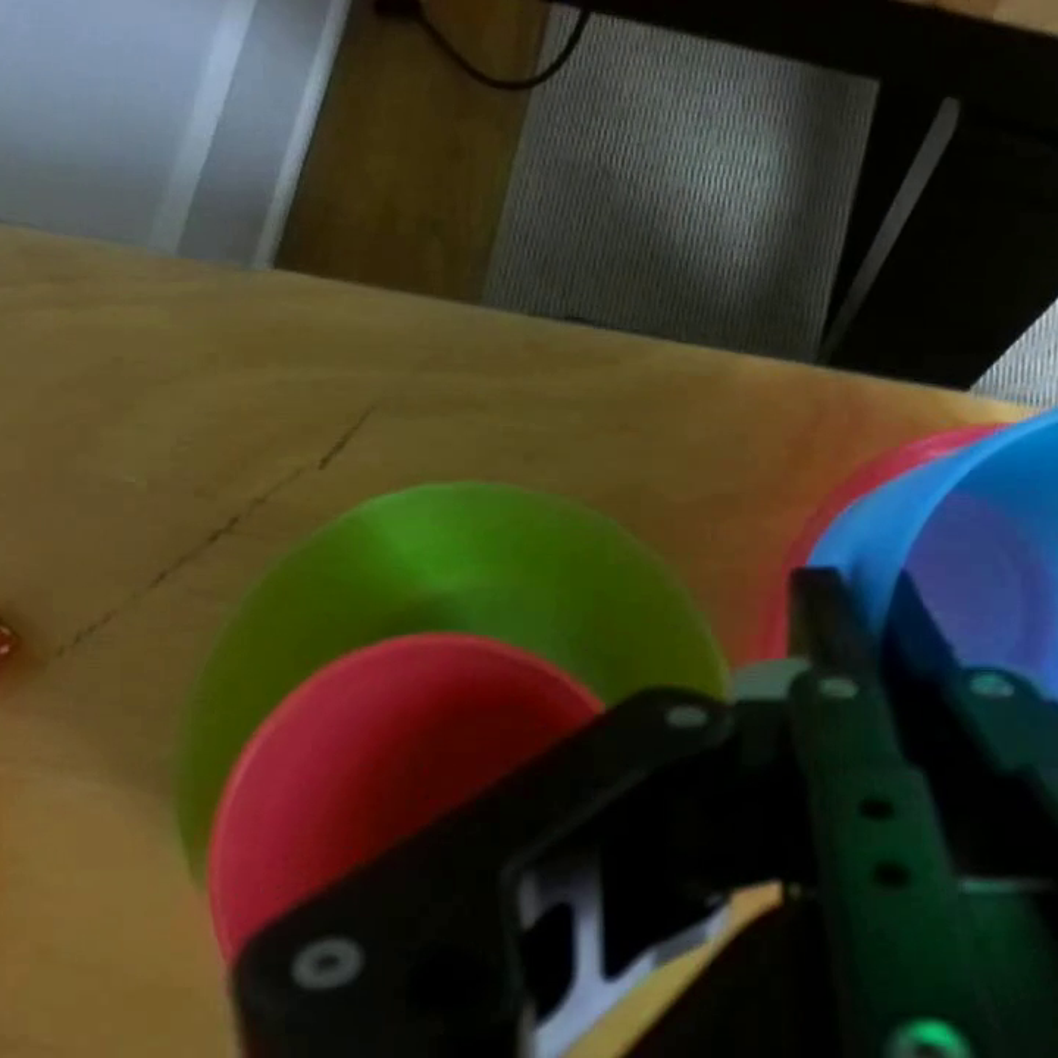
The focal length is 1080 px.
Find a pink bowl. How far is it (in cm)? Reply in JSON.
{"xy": [435, 710], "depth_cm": 20.1}
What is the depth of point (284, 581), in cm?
24.0
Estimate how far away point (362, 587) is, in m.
0.254
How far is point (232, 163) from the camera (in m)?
1.035
